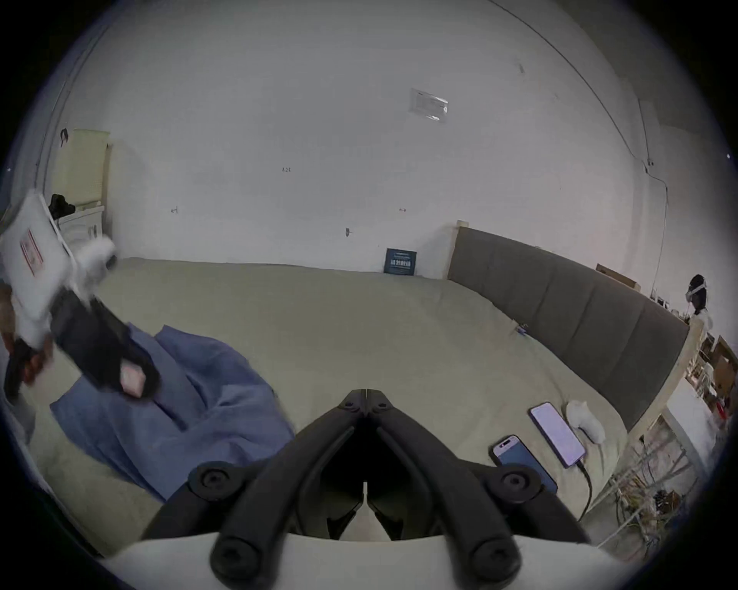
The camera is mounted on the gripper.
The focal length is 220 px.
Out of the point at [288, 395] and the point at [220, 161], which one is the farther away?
the point at [220, 161]

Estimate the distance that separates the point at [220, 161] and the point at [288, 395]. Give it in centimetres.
112.3 cm

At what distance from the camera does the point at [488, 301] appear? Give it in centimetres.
80.7 cm

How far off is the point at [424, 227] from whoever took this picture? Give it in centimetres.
113.5 cm

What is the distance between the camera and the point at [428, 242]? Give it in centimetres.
117.3 cm

